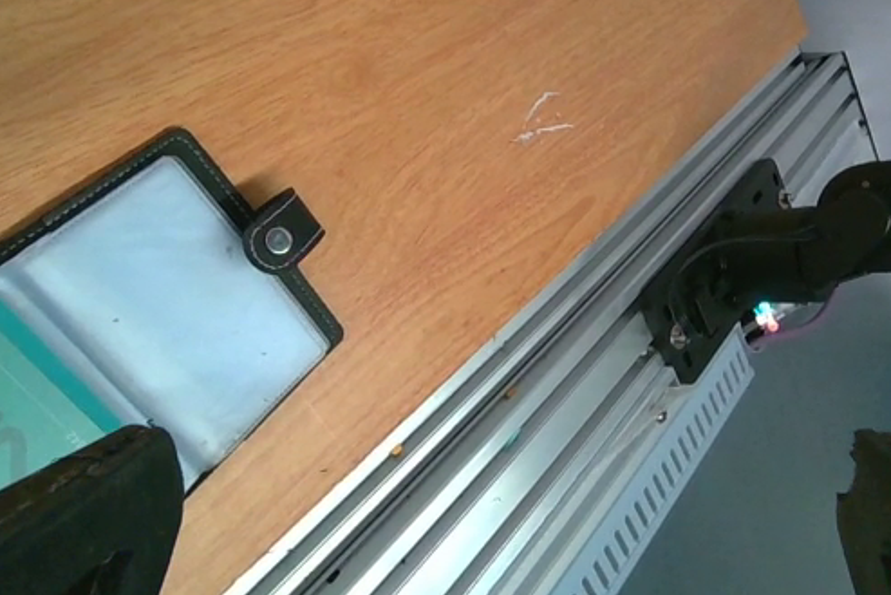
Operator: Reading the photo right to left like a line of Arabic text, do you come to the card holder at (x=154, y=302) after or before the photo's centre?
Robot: after
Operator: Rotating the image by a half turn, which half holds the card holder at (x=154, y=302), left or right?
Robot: right
